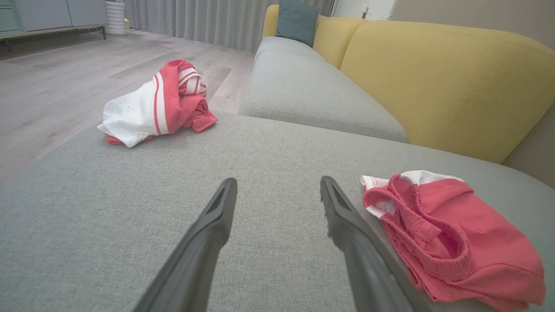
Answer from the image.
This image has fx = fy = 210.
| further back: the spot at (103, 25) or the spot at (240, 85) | spot at (103, 25) |
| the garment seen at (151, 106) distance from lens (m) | 0.29 |
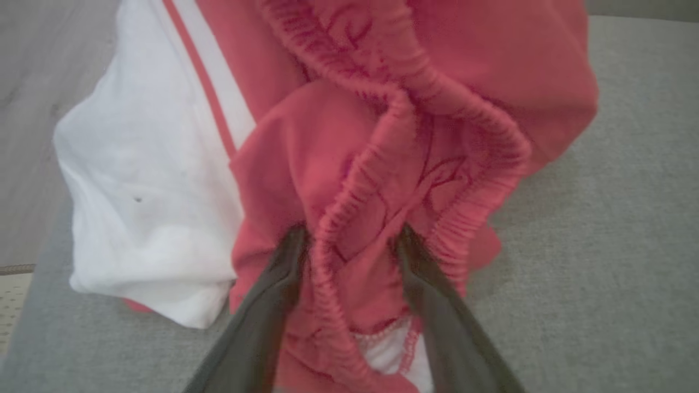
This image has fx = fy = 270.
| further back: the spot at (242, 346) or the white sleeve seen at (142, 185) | white sleeve seen at (142, 185) |
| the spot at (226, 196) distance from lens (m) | 0.08 |
